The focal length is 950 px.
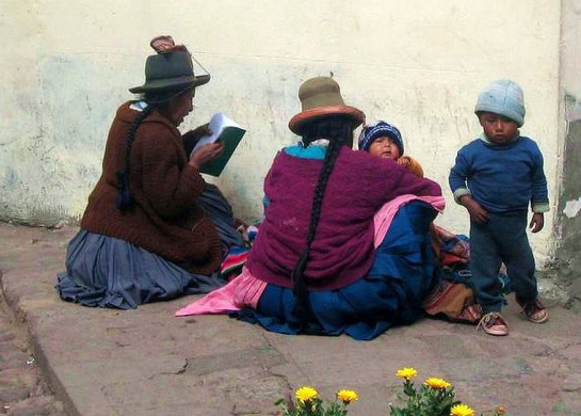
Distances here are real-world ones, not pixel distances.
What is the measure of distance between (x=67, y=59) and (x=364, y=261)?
2.76 meters

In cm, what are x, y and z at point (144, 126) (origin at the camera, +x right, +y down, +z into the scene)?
(-75, -42, 492)

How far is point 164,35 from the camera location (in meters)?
5.55

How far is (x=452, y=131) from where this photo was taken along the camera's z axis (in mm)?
5481

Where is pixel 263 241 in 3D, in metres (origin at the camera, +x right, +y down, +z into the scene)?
(-0.13, 0.16, 4.58)

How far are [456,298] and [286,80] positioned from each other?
1.90 m

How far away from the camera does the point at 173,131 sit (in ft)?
16.4

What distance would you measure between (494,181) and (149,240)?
6.06 ft

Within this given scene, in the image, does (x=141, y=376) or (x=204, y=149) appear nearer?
(x=141, y=376)

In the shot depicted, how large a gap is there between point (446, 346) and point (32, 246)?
3.01 m

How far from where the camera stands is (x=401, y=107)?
5.55 metres

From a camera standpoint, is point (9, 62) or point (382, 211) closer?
point (382, 211)

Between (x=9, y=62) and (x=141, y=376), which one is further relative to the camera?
(x=9, y=62)

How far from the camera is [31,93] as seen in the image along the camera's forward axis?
6247 millimetres

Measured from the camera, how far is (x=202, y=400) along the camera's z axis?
3.59 meters

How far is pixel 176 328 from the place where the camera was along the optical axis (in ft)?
14.8

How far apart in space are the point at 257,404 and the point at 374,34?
8.86ft

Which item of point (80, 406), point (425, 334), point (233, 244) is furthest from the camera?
point (233, 244)

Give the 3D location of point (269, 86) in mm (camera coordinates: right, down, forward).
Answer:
(-129, -735, 5787)

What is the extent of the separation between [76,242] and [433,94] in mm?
2166

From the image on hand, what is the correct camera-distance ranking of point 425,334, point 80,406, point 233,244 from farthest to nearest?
1. point 233,244
2. point 425,334
3. point 80,406

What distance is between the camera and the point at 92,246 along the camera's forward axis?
5.00 metres

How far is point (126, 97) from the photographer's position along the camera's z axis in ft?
19.8
